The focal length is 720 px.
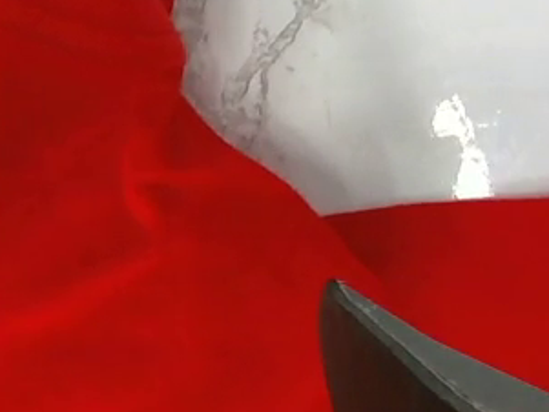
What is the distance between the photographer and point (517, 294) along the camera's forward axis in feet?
0.727

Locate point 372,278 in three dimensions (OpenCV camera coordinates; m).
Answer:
(0.029, 0.022, 0.222)

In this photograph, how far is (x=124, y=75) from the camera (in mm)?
191

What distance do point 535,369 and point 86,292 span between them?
5.26 inches

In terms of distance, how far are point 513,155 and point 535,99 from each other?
17 millimetres

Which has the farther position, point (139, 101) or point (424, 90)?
point (424, 90)

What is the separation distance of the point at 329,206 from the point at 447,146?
38mm

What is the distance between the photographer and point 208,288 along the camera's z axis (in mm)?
209

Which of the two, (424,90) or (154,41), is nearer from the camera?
(154,41)

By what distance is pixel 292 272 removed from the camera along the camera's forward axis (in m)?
0.213

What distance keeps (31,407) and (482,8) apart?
0.174 meters

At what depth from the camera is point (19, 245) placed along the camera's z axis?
0.646 feet

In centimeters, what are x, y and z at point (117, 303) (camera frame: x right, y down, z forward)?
(-4.6, 2.8, 20.4)

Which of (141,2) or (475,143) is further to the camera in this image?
(475,143)

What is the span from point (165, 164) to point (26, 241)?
4.6 cm

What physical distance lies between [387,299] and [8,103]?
12.7 cm

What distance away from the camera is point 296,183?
22.5cm

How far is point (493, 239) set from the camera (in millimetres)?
220

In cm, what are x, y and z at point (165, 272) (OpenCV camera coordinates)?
(-3.2, 1.9, 20.5)

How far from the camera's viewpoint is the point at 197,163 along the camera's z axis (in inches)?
8.11

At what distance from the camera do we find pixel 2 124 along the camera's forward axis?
186 millimetres
